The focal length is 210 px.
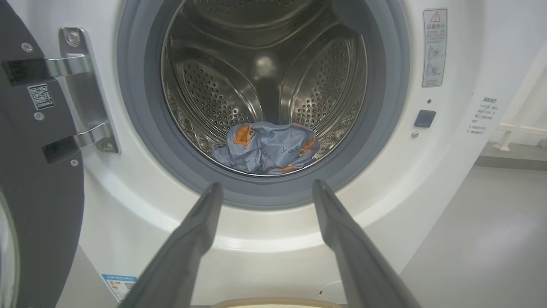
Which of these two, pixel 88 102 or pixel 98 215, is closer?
pixel 88 102

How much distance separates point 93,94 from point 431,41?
37.9 cm

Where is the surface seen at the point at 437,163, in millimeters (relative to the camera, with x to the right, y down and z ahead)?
(225, 0, 283)

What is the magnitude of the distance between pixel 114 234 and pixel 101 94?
0.705ft

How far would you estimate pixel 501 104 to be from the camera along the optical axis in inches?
9.56

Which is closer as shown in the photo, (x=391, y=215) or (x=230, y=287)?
(x=391, y=215)

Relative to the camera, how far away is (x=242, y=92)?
58.7 cm

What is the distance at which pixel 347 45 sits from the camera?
54.5cm

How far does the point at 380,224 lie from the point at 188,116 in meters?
0.53

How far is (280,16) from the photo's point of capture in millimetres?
507

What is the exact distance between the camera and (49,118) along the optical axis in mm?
188

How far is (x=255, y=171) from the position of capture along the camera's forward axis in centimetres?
39.1

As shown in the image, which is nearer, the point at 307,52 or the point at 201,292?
the point at 201,292

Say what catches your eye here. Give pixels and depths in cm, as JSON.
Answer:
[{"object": "black washing machine door", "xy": [39, 205], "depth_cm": 18.7}]

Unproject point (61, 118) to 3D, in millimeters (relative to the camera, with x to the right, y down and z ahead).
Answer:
(-208, -45, 199)

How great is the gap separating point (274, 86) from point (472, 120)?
439 millimetres

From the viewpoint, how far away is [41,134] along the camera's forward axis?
183mm

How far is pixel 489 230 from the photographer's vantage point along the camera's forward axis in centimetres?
79.3
